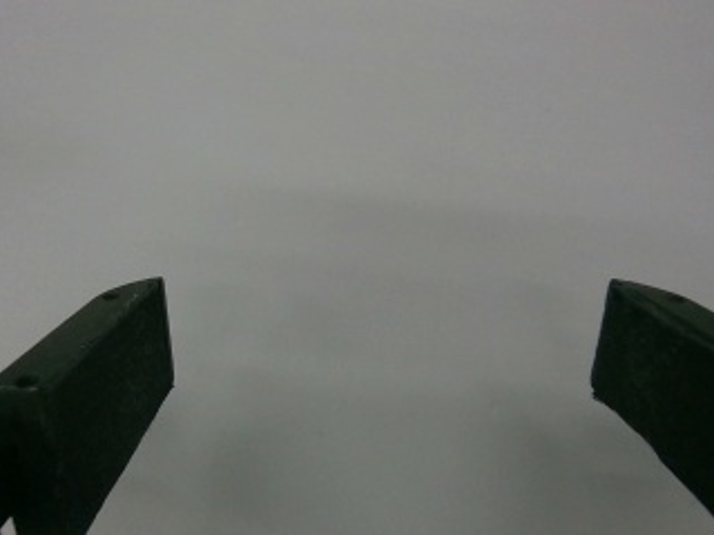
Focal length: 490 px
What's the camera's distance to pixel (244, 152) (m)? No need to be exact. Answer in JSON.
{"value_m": 0.17}
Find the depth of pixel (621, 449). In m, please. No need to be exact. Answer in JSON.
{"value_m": 0.11}
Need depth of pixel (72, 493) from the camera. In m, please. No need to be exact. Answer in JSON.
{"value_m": 0.06}
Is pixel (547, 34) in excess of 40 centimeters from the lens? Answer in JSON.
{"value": false}
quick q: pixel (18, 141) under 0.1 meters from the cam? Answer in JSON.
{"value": false}
